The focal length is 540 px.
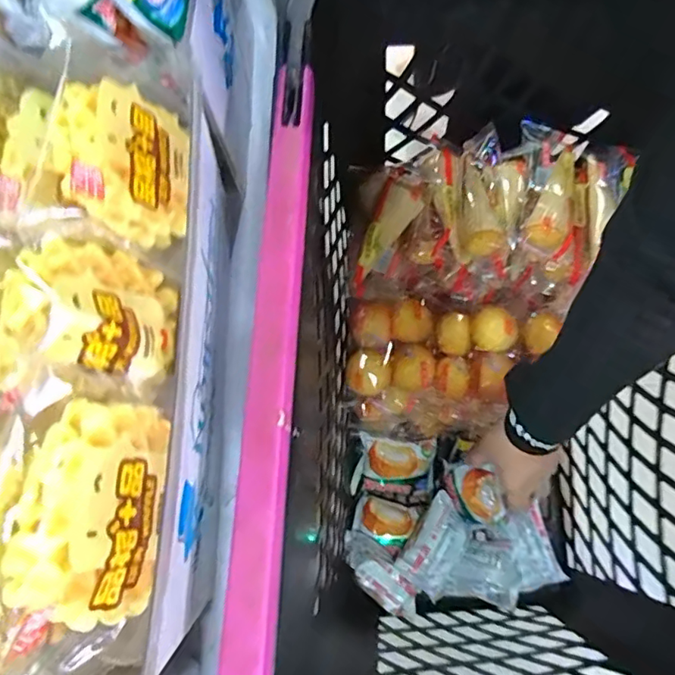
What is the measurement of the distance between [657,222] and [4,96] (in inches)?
13.43

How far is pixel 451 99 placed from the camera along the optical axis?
1.690ft

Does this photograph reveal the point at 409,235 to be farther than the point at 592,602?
No

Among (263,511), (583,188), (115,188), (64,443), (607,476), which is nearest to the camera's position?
(64,443)

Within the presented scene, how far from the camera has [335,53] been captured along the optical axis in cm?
44.1

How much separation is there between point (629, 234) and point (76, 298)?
0.283m

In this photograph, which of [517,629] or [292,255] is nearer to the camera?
[292,255]

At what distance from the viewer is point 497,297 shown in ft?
2.004

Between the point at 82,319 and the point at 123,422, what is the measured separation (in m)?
0.048

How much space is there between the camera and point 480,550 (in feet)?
2.120

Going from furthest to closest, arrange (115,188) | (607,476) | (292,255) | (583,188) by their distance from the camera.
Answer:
1. (607,476)
2. (583,188)
3. (292,255)
4. (115,188)

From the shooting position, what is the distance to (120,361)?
25.1cm

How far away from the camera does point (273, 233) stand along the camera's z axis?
1.038 ft

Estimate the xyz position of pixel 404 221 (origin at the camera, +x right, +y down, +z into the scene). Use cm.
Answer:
(6.6, -11.4, 51.3)

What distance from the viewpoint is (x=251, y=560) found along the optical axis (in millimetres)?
271

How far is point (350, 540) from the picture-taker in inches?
25.27

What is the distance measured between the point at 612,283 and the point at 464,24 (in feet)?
0.852

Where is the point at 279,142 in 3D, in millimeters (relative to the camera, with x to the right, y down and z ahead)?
(-36, -125, 336)

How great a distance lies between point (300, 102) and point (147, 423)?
226 mm

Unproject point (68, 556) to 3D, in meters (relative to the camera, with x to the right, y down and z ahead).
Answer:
(-0.088, 0.071, 0.190)

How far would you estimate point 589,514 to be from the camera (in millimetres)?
618

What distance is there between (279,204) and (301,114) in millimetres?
68

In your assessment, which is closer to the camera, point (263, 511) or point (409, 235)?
point (263, 511)
